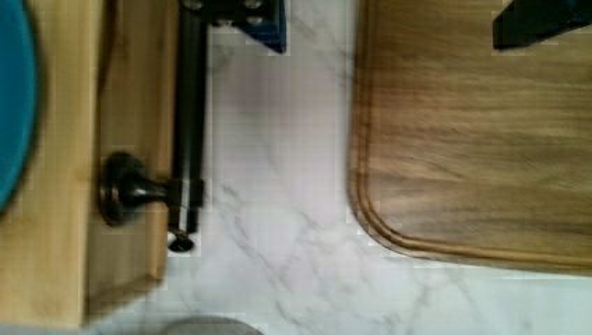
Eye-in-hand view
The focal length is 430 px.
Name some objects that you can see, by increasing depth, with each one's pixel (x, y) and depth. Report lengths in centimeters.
- blue plate: [17, 56], 24.3 cm
- wooden box: [106, 69], 27.8 cm
- wooden cutting board: [467, 151], 35.0 cm

